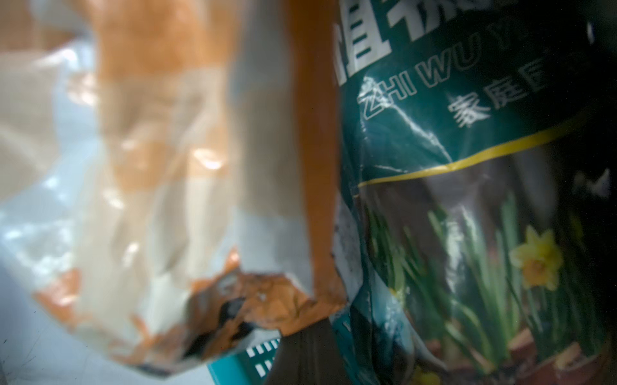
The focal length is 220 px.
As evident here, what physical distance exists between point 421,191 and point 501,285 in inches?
1.49

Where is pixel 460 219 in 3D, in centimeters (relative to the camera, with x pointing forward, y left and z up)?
(6.9, -5.0, -0.9)

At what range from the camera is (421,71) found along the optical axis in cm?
7.2

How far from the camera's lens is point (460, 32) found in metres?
0.068

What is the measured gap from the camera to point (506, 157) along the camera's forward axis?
0.063m

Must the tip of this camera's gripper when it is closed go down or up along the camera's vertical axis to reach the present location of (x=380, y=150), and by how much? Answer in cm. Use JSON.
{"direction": "up", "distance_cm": 6.3}

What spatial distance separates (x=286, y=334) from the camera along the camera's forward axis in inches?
2.49

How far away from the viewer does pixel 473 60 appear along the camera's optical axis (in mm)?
68

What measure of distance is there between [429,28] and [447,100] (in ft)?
0.078

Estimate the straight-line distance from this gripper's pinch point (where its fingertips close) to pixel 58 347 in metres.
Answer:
0.278

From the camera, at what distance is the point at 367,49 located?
0.079 metres

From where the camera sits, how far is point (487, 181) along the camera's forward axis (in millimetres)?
65

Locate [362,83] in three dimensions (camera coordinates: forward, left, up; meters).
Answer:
(0.078, -0.021, 0.035)

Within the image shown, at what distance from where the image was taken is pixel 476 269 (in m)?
0.070

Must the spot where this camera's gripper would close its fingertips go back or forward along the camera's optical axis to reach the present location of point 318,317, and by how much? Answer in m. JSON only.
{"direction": "back", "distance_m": 0.031}

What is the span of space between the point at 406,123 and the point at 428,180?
0.019m

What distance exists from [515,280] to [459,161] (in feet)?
0.133

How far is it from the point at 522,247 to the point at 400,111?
5.4cm

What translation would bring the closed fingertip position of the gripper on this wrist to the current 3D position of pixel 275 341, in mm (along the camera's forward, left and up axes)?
(24, 17, -28)

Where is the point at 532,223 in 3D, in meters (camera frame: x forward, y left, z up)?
(0.064, -0.068, -0.010)

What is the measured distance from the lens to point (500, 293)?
71mm
